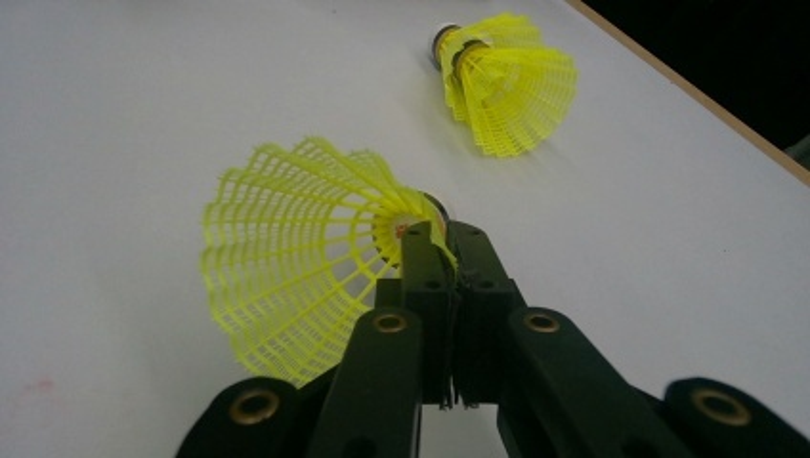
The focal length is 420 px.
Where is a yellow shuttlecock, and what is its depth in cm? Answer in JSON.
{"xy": [511, 77], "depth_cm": 24.9}
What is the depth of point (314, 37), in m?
0.27
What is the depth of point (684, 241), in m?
0.24
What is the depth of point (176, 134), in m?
0.18
